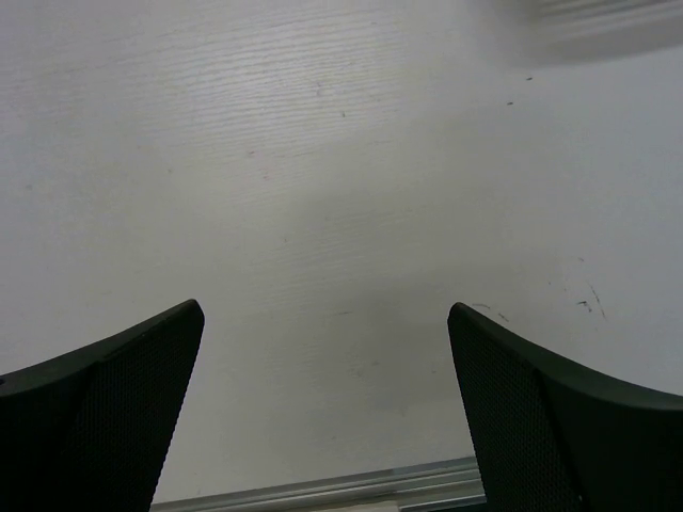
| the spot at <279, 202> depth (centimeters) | 33.3 |
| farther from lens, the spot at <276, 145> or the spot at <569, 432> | spot at <276, 145> |
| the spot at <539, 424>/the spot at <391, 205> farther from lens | spot at <391, 205> |
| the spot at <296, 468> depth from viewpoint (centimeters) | 38.4 |
